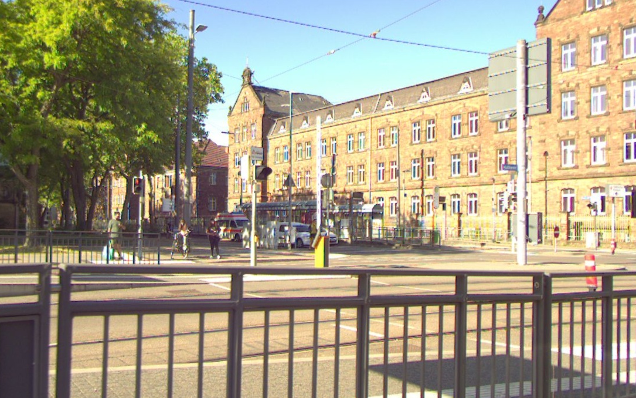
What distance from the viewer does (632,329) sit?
4.60 metres

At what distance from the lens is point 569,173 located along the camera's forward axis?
5056cm

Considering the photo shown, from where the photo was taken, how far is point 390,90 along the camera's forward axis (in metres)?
68.5

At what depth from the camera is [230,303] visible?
962 cm

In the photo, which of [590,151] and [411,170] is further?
[411,170]

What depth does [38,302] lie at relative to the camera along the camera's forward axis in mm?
9115

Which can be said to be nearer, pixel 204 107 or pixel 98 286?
pixel 98 286

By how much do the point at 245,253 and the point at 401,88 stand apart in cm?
4713

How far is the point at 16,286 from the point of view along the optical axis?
9.94 metres

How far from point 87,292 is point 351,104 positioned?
63821 mm

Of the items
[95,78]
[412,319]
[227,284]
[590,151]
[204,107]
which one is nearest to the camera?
[412,319]

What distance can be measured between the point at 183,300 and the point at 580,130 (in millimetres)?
46840

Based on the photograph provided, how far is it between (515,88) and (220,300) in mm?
14308

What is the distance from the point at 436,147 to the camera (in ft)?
204

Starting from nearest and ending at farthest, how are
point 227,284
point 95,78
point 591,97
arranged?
point 227,284 → point 95,78 → point 591,97

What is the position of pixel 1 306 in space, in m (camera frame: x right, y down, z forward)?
(-4.99, 1.64, 8.47)

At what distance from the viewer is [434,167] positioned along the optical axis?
62.3m

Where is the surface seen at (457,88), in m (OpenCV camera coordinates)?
(13.53, -10.51, 60.40)

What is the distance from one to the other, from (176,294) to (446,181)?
52835 mm

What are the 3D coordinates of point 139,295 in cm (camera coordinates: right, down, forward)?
(-329, 170, 1024)

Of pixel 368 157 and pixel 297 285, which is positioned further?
pixel 368 157

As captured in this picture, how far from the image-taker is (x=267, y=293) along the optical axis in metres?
11.1

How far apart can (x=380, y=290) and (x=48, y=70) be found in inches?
663
